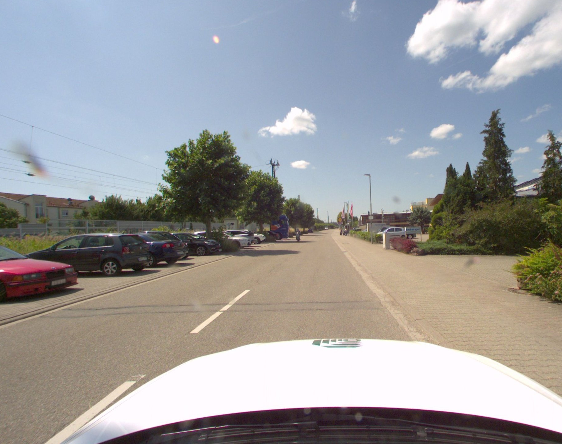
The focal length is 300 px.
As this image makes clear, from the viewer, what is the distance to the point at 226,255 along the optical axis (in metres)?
19.1

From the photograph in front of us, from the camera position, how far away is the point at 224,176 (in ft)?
71.3

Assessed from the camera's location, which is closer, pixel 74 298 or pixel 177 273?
pixel 74 298

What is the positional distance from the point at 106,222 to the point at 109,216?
96 cm

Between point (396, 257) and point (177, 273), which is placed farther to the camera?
point (396, 257)

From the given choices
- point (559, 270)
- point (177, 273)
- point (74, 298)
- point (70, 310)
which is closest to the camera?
point (559, 270)

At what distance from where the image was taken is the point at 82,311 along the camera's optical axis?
6.73 metres

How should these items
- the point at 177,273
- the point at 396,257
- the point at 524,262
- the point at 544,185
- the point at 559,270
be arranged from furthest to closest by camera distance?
the point at 544,185 → the point at 396,257 → the point at 177,273 → the point at 524,262 → the point at 559,270

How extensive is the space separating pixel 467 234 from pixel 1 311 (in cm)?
1687

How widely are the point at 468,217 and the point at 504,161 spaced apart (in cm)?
455

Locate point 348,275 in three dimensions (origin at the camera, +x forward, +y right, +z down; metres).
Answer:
(9.25, 2.20, 1.69)

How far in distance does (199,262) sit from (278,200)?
25015 millimetres

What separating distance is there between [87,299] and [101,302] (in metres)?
0.49

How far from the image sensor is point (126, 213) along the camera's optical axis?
52926 mm

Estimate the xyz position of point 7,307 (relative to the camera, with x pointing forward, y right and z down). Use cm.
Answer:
(725, -553, 175)

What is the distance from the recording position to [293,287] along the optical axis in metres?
7.74

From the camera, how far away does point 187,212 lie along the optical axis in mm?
22025

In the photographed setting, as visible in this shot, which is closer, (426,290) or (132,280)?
(426,290)

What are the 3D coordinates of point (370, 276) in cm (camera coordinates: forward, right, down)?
(886, 278, 167)

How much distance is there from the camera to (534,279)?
4.99m

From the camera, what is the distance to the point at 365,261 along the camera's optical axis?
1262 cm

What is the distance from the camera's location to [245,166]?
21416mm

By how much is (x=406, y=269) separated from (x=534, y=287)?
4.37 meters
